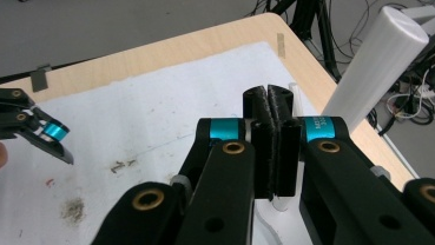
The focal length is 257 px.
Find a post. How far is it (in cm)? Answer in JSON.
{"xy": [375, 61], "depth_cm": 9.7}
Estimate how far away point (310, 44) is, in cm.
143.4
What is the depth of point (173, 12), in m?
1.43
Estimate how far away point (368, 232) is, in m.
0.05
